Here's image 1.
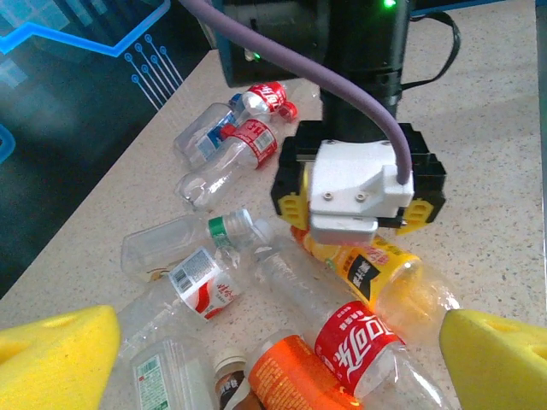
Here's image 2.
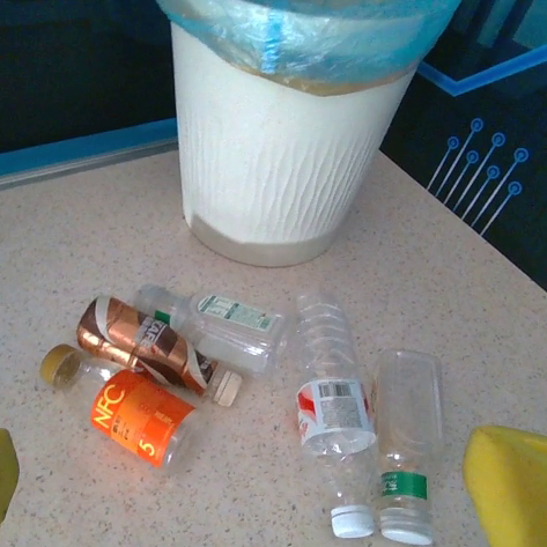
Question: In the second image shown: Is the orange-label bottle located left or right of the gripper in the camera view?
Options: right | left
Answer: left

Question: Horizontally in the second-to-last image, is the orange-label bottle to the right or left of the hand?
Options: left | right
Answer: right

